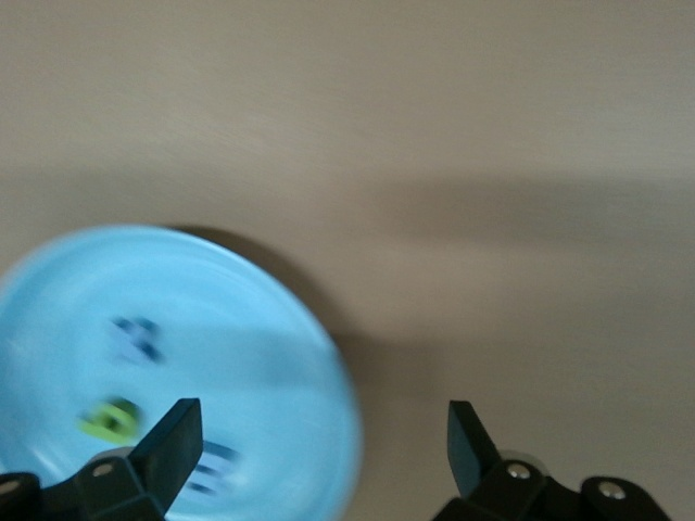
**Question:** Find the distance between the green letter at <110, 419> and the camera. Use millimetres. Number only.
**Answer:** 232

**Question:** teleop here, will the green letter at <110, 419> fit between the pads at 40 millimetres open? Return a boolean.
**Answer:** true

